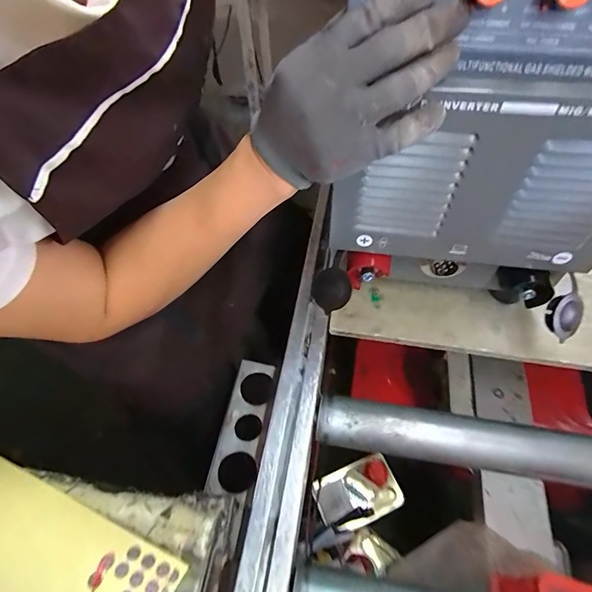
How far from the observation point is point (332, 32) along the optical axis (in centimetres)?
21.4

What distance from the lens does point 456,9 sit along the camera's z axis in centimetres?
20.7

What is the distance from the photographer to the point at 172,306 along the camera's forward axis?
502 mm

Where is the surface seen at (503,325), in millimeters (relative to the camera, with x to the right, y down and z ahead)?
(227, 32, 413)

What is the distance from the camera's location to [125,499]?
1.008 feet

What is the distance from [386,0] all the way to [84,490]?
0.40 meters

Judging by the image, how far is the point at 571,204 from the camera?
28.3 centimetres

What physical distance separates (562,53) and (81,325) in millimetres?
372

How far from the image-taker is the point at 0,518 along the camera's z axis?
329mm

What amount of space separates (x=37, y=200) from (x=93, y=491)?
242 mm

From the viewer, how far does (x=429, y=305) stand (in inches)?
16.90

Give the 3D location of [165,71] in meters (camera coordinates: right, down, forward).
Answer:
(-0.075, -0.129, 0.217)

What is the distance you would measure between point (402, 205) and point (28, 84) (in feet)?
0.82

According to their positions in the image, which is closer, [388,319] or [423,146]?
[423,146]

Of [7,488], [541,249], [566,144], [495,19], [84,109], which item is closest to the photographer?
[84,109]

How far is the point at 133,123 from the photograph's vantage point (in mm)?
225

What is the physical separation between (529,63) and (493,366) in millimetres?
502

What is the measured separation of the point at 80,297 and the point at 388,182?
9.88 inches

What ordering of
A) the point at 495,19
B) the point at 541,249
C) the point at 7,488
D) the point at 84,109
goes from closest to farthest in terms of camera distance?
the point at 84,109 → the point at 495,19 → the point at 541,249 → the point at 7,488

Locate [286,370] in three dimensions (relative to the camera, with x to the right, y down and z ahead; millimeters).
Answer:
(-9, 76, 388)

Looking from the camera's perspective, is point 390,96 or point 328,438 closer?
point 390,96

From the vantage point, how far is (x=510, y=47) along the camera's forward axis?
0.729ft

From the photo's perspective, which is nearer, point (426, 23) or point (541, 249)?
point (426, 23)
